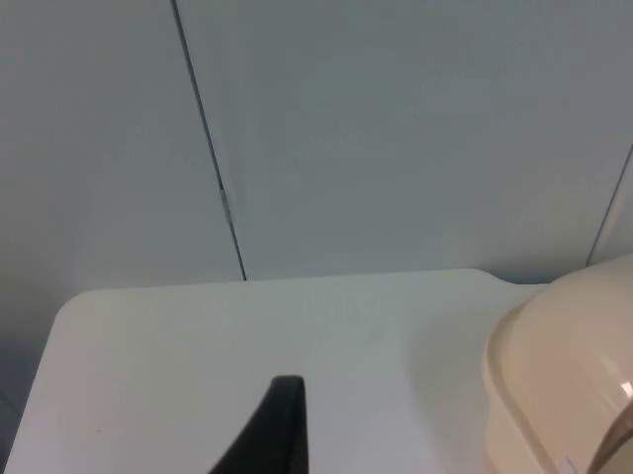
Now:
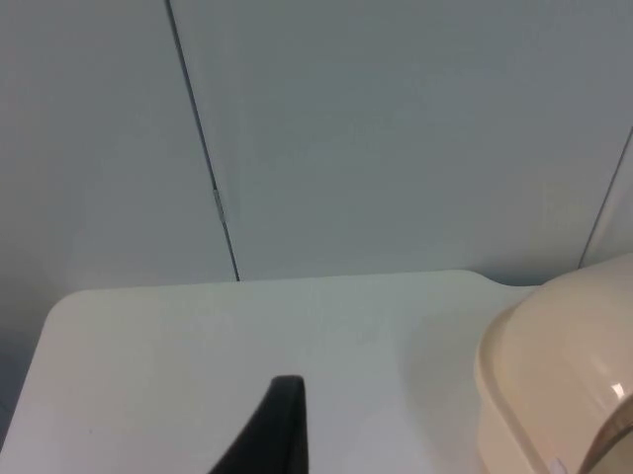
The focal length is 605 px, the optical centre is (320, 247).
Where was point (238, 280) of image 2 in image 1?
[245, 280]
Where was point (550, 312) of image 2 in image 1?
[558, 311]
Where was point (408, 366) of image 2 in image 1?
[416, 366]
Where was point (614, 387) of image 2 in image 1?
[623, 386]
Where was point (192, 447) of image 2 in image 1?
[200, 447]
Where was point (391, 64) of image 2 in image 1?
[396, 63]
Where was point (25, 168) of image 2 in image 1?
[32, 169]
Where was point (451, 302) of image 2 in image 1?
[458, 301]
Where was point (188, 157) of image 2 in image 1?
[194, 158]
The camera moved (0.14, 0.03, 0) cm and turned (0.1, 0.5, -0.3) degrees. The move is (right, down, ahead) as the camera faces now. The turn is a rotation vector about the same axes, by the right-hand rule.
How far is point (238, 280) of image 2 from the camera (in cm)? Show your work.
In image 1: (245, 280)
Lens distortion: small
Corrected for the turn = (245, 280) rotated by (-0.1, -0.5, 0.3) degrees = (239, 281)
Parallax in x = 239 - 238 = 1 px, too small to triangulate
Estimated depth ≈ 71.3 cm
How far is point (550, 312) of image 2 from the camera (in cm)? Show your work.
In image 1: (558, 311)
Lens distortion: small
Corrected for the turn = (558, 311) rotated by (-0.1, -0.5, 0.3) degrees = (552, 313)
Parallax in x = 552 - 550 = 2 px, too small to triangulate
Estimated depth ≈ 41.3 cm
